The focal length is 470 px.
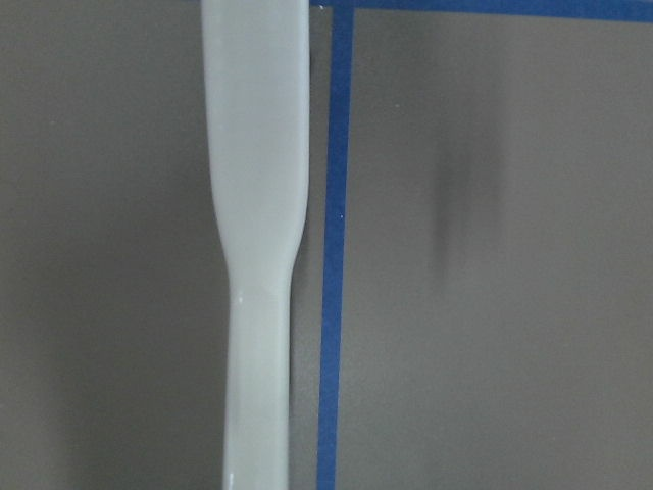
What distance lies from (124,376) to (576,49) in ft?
0.91

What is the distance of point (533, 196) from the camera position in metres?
0.24

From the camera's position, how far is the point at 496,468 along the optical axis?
0.26 meters

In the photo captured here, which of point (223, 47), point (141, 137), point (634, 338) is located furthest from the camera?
point (634, 338)

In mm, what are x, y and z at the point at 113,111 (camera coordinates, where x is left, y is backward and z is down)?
(101, -222, -62)

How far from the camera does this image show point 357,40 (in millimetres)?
222

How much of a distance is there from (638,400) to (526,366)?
6.8 centimetres

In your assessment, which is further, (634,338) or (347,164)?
(634,338)

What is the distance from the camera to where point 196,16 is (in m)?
0.22

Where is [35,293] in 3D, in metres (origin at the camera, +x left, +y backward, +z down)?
(0.145, -0.234, 0.025)

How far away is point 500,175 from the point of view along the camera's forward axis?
23.6cm

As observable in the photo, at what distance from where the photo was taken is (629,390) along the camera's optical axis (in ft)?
0.85

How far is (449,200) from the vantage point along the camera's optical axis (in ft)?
0.78

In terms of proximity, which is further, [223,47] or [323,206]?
[323,206]

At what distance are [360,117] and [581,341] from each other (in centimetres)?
16.7

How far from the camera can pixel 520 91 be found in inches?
9.04

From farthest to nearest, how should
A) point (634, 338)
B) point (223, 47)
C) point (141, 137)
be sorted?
point (634, 338) → point (141, 137) → point (223, 47)

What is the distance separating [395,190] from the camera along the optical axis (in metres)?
0.23

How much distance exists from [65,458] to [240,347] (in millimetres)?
138

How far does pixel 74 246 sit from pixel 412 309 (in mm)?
172

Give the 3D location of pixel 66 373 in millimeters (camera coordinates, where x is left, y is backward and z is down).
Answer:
(134, -242, 66)

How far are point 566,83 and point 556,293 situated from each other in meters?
0.11
